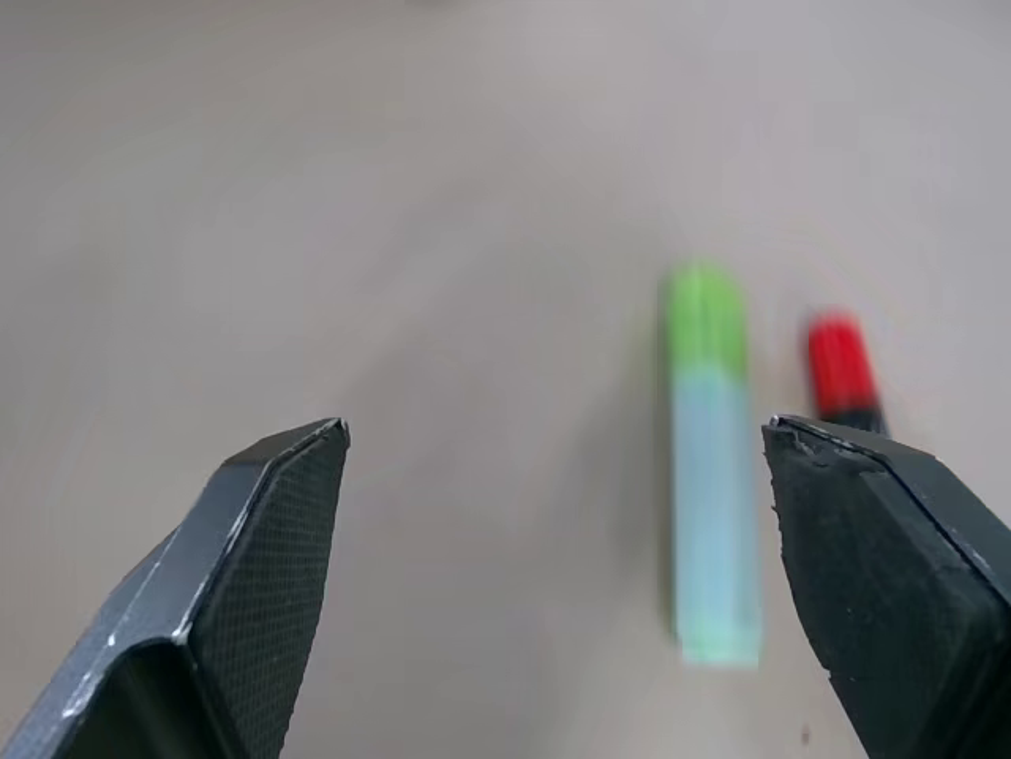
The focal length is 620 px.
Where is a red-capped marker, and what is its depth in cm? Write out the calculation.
Position in the image: (841, 366)
Opposite edges: (811, 386), (872, 370)
Size in pixels = √((872 - 811)² + (386 - 370)²) = 63 px
True size ≈ 1.9 cm
Distance from the camera = focal length × true size / size in pixels = 620 × 1.9 / 63 = 18.7 cm
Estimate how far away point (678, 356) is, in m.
0.194
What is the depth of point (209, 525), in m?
0.065
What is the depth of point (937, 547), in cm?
6.1
